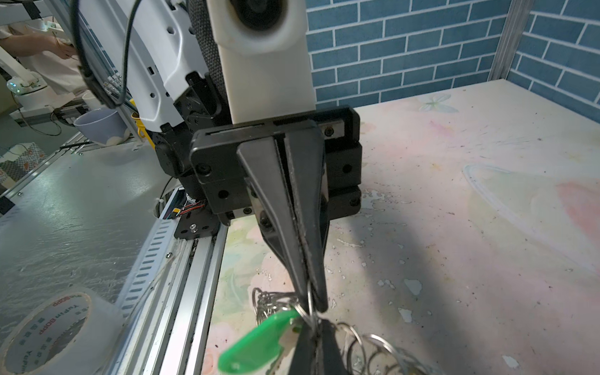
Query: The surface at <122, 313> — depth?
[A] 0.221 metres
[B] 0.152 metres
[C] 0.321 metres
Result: [C]
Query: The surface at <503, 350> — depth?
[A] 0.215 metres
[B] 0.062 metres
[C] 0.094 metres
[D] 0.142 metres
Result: [A]
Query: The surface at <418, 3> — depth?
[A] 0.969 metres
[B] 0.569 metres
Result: [B]
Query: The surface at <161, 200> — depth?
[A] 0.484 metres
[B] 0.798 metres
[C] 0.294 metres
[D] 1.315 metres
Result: [A]
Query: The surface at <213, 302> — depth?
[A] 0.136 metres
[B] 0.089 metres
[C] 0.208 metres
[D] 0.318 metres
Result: [D]
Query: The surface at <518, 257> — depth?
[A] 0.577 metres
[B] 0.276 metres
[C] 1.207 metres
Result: [B]
